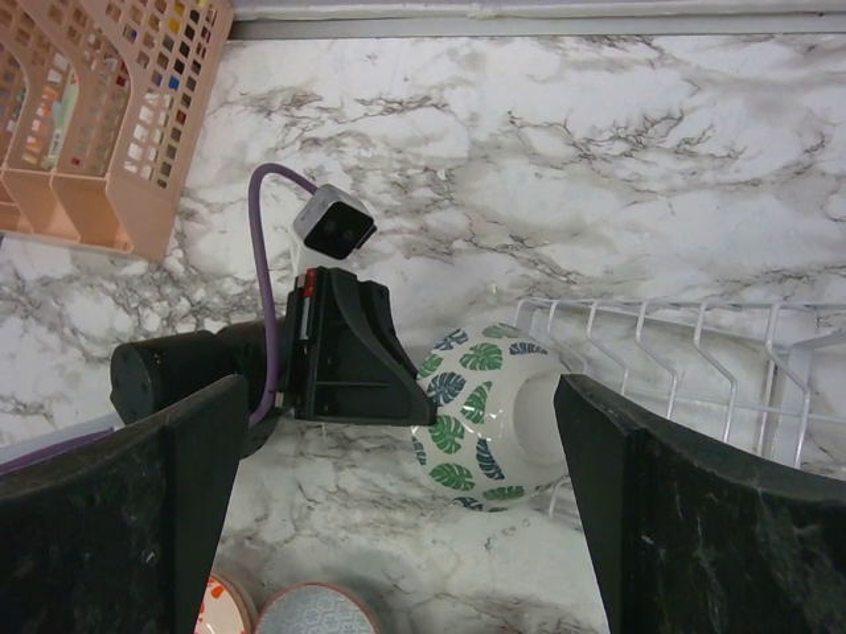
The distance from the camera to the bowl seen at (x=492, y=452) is 28.3cm.
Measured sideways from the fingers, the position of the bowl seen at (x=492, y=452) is 4.4cm right.
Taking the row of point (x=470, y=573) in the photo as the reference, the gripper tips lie above it.
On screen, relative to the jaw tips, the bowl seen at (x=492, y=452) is lower.
